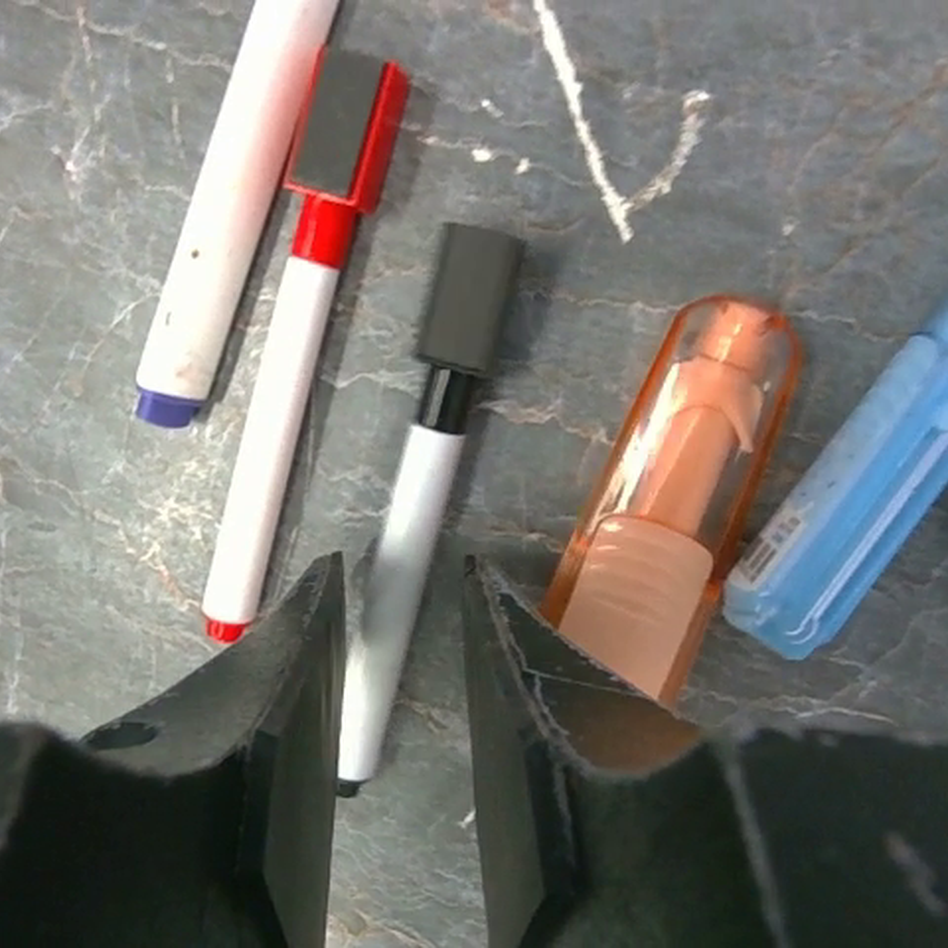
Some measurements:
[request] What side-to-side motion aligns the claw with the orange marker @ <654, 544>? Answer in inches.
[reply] 1.5 inches right
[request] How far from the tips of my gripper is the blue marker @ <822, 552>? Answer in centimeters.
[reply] 6.6 centimeters
